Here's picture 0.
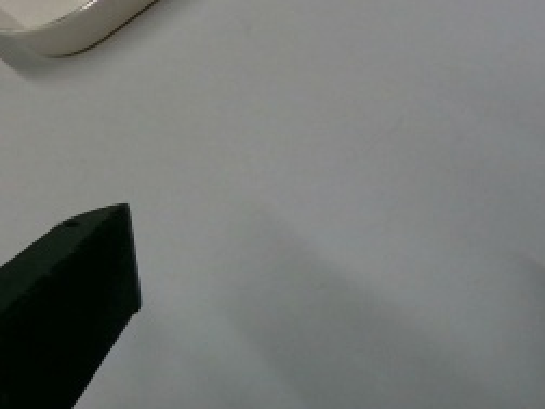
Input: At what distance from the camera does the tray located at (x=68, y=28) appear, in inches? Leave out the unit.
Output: 7.4
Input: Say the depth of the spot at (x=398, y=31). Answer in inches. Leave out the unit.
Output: 6.2
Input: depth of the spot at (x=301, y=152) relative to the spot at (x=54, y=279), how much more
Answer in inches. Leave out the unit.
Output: 2.8
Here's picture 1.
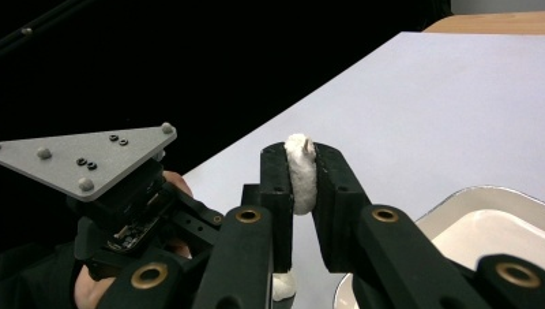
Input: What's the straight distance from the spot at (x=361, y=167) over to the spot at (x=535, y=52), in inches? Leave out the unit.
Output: 9.1
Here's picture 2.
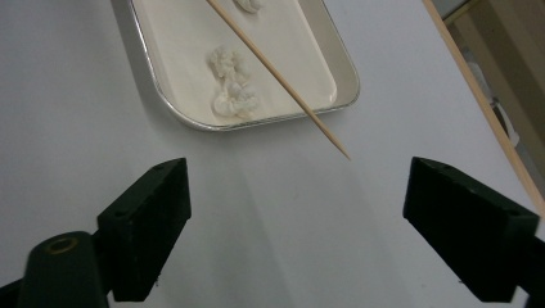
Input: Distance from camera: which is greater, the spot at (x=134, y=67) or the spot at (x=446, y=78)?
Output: spot at (x=446, y=78)
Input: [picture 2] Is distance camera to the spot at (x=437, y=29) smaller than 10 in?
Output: no
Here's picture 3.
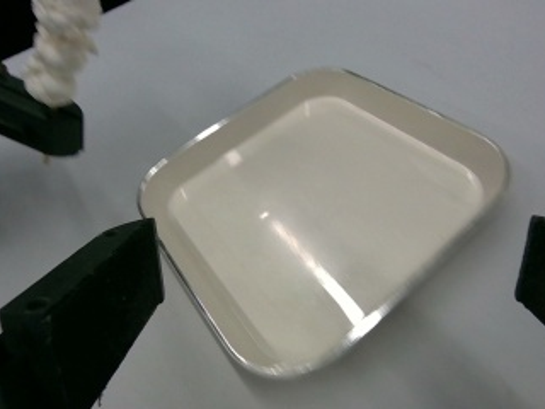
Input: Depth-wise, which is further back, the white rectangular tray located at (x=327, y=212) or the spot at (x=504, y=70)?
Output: spot at (x=504, y=70)
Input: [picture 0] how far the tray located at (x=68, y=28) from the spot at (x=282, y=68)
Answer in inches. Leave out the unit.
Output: 3.5
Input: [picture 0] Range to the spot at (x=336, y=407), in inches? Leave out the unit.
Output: 3.9
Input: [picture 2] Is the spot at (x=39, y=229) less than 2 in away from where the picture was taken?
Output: no
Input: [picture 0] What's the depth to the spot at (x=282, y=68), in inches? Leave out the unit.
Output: 6.4
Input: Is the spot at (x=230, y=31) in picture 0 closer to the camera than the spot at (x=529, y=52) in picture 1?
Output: yes
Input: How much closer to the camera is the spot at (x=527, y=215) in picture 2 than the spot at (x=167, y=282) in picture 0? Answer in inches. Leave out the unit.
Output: 2.7
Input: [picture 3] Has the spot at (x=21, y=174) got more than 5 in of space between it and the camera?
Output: yes
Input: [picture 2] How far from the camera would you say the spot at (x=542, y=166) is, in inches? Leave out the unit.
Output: 51.1
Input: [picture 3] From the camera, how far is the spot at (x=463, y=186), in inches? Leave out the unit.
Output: 6.8
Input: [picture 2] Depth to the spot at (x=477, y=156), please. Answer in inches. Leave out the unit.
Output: 11.9
